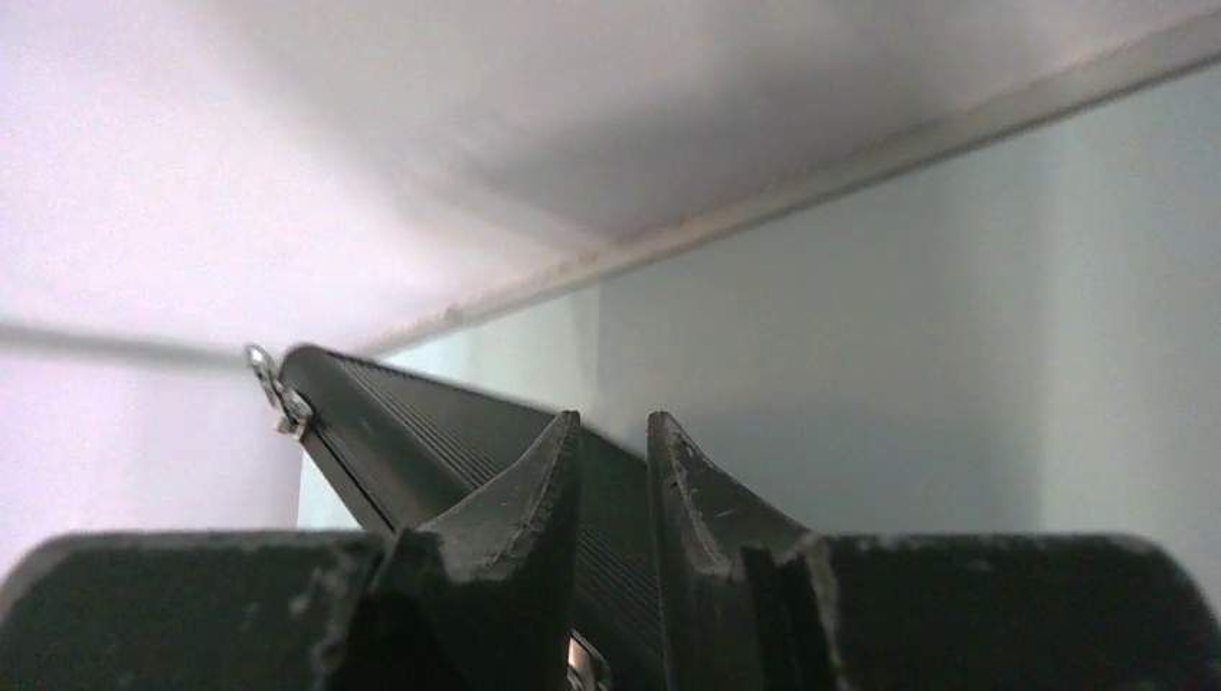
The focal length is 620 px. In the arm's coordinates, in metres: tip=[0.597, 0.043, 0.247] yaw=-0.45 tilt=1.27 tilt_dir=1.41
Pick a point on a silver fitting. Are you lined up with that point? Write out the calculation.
Silver fitting: pixel (294, 411)
Going straight down, the gripper lands at: (935, 468)
Gap right in the image ≈ -0.166 m
Gap up in the image ≈ 0.021 m
Image right, in the arm's axes = (cos(yaw), sin(yaw)) = (cos(-0.45), sin(-0.45)) = (0.900, -0.435)
Image up, in the arm's axes = (-sin(yaw), cos(yaw)) = (0.435, 0.900)
Move = gap right × image right + gap up × image up = -0.166 × (0.900, -0.435) + 0.021 × (0.435, 0.900) = (-0.140, 0.091) m
New position = tip + move = (0.597, 0.043) + (-0.140, 0.091) = (0.457, 0.134) m
Distance to move = √((-0.140)² + 0.091²) = 0.167 m
Lined up (within 0.02 m)? 0.167 ≥ 0.02, so no
